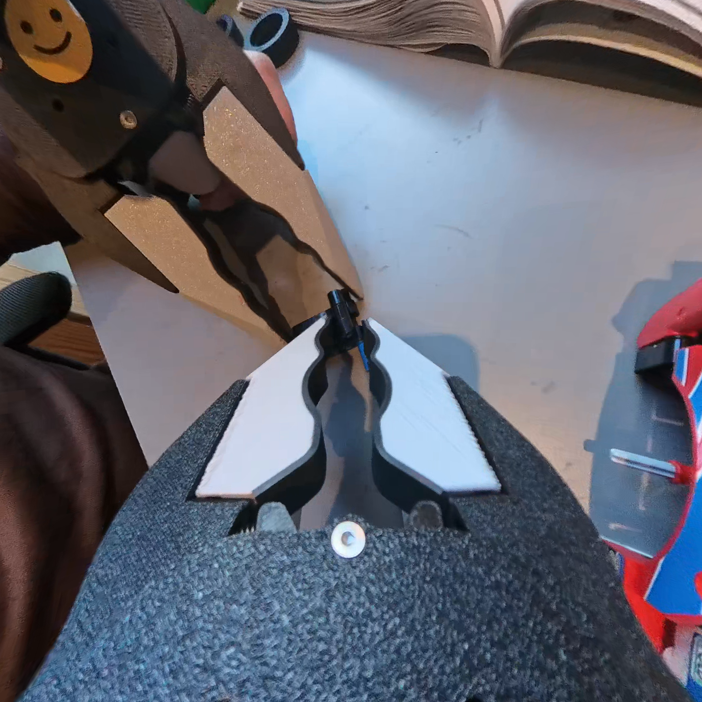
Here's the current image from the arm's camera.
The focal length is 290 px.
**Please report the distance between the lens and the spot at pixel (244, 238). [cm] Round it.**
21cm

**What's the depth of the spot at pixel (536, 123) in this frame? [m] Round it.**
0.15m

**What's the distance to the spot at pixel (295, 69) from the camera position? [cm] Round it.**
23cm

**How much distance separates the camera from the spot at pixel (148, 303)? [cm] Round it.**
23cm

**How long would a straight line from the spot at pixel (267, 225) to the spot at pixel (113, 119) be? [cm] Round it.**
10cm

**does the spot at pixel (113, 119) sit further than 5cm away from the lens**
yes

